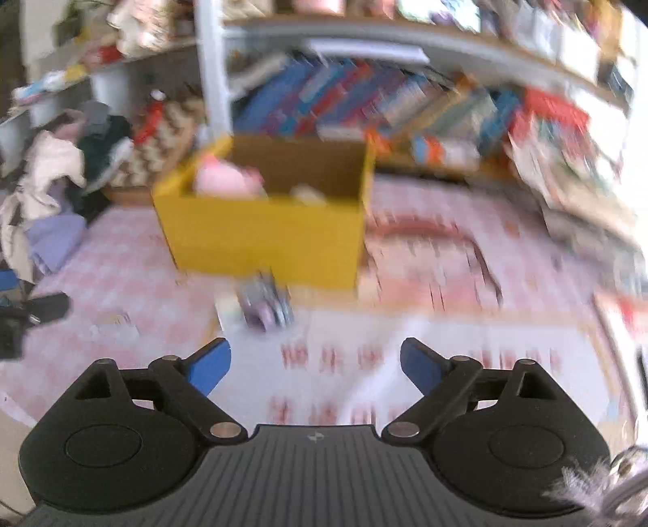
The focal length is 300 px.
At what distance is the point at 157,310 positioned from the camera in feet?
1.096

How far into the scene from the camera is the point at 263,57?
2.215 ft

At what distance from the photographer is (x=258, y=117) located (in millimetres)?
626

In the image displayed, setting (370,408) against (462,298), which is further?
(462,298)

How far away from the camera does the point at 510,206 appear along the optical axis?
1.731ft

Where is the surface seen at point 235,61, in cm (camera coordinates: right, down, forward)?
(-19.3, -50.7, 58.8)

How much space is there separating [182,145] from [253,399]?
525 mm

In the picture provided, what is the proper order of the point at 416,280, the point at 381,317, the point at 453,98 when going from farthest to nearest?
the point at 453,98
the point at 416,280
the point at 381,317

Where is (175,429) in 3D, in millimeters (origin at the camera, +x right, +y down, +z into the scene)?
(-30, 34, 53)

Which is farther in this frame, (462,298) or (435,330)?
(462,298)

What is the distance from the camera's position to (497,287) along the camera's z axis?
1.177ft

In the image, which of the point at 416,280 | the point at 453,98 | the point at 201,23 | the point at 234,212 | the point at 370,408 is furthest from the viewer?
the point at 453,98

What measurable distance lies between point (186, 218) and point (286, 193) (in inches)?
9.18

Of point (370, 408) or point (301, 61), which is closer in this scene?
point (370, 408)

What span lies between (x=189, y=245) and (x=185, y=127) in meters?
0.356

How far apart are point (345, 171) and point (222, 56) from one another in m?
0.354

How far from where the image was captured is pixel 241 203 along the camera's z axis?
28.8 centimetres

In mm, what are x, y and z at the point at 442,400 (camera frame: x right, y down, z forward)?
(32, 33, 66)

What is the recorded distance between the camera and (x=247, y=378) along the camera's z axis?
274 millimetres

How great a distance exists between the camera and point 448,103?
0.522m

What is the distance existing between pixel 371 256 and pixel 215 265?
0.206m

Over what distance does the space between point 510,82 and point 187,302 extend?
82.8 centimetres

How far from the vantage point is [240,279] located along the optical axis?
0.366 meters
